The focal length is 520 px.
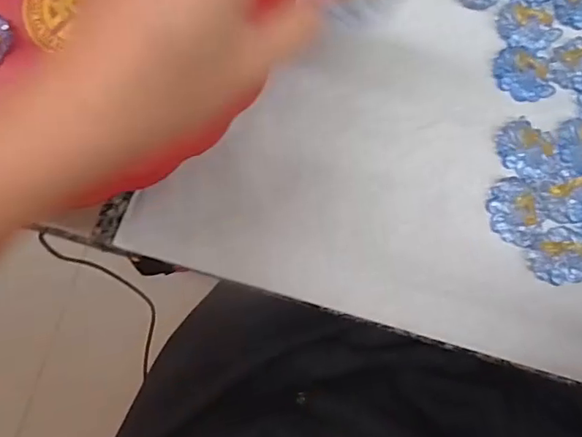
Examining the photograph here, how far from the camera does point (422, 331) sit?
11.55 inches

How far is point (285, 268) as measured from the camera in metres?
0.300

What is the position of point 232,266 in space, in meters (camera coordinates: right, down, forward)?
(-0.031, 0.025, 0.299)

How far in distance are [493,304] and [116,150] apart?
0.223m

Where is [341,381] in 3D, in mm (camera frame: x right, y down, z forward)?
(36, 108, 370)

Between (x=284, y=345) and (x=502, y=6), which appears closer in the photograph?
(x=502, y=6)

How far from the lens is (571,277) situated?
29.0 cm

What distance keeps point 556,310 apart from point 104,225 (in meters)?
0.257

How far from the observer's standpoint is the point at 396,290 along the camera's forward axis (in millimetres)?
294

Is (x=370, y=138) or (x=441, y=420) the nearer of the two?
(x=370, y=138)

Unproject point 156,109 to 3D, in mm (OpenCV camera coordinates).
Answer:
(-41, -34, 162)

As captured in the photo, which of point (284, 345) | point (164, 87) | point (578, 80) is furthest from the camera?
point (284, 345)

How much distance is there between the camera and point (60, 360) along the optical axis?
42.42 inches

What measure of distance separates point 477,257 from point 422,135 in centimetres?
7.6

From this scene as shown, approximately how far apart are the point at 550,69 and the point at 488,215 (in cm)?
9.7

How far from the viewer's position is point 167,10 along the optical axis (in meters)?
0.146

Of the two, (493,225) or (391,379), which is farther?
(391,379)

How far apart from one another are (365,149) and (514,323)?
127 millimetres

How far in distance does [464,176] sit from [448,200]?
0.056 ft

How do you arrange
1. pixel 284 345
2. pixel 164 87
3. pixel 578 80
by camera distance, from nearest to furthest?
pixel 164 87 → pixel 578 80 → pixel 284 345

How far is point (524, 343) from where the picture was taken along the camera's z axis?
29.2 cm

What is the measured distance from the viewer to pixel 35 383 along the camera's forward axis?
1.062m

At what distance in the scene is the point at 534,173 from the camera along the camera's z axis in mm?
293
